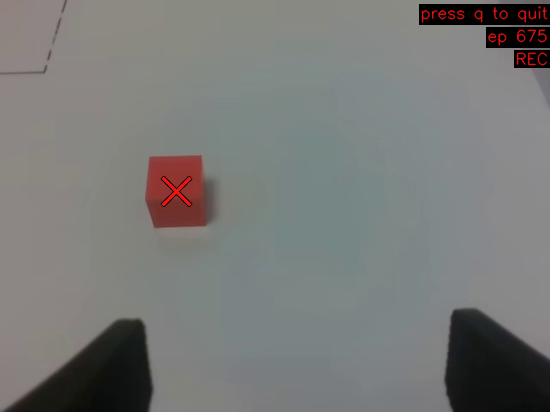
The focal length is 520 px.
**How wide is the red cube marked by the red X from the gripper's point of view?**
~1.6 in

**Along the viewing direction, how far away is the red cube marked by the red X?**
~15.0 in

